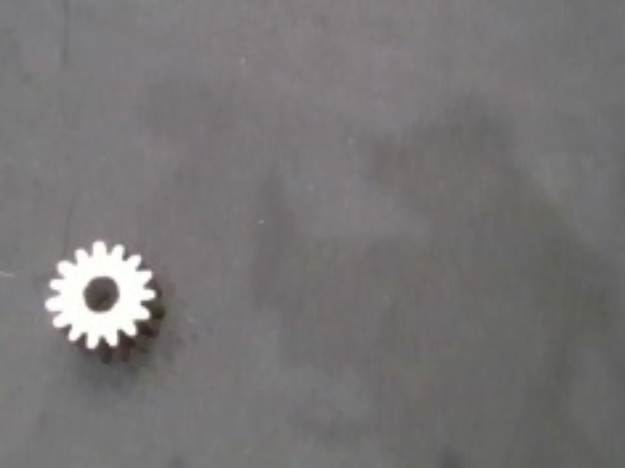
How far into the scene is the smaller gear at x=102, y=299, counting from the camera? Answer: 34.5 cm
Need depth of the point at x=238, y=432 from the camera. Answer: 33.9 cm
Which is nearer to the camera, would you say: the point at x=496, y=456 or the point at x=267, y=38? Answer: the point at x=496, y=456
